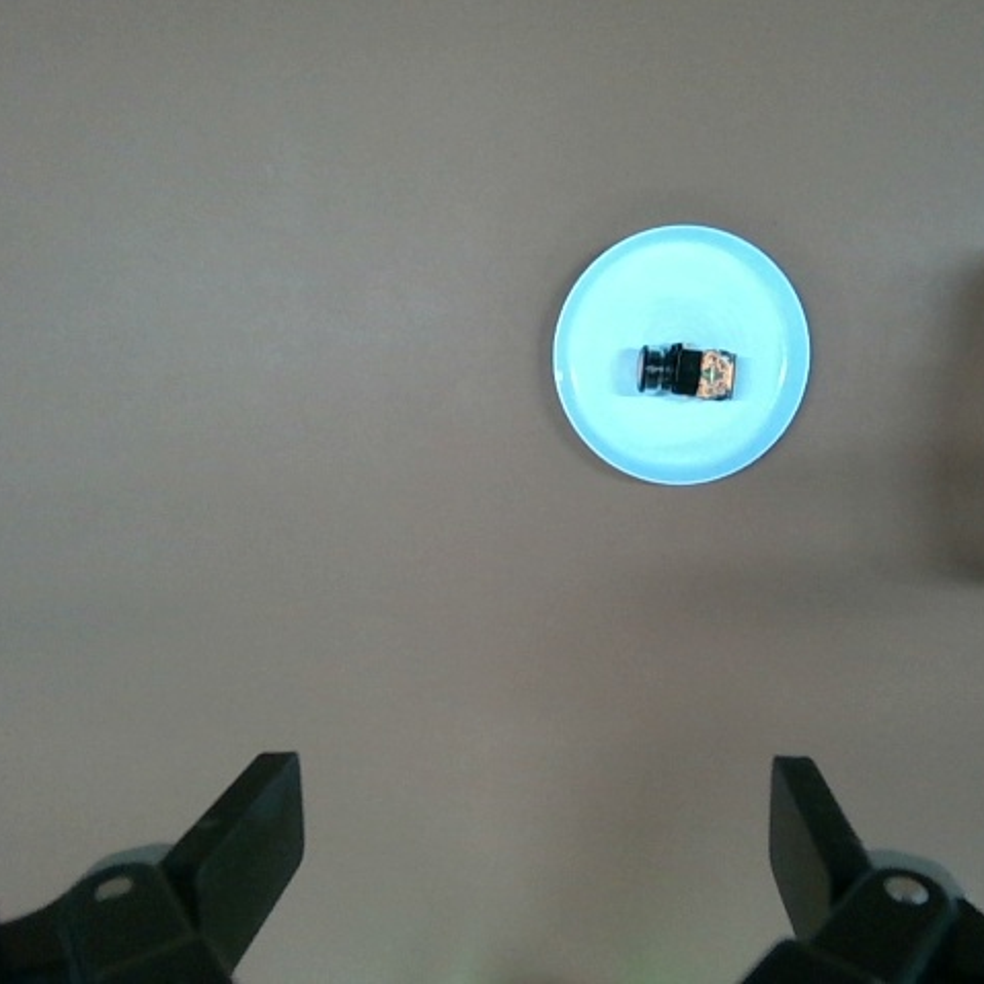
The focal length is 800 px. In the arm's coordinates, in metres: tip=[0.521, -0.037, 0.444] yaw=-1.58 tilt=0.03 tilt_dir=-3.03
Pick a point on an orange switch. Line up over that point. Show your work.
Orange switch: pixel (689, 372)
Spot straight below the gripper: (570, 509)
Error right in the image ≈ 0.087 m
Error up in the image ≈ 0.101 m
Image right, in the arm's axes = (cos(yaw), sin(yaw)) = (cos(-1.58), sin(-1.58)) = (-0.009, -1.000)
Image up, in the arm's axes = (-sin(yaw), cos(yaw)) = (1.000, -0.009)
Move = error right · image right + error up · image up = 0.087 · (-0.009, -1.000) + 0.101 · (1.000, -0.009) = (0.100, -0.088) m
New position = tip + move = (0.521, -0.037) + (0.100, -0.088) = (0.621, -0.125) m
Length of the move = √(0.100² + (-0.088)²) = 0.133 m
Lined up before moving (within 0.02 m)? 0.133 ≥ 0.02, so no
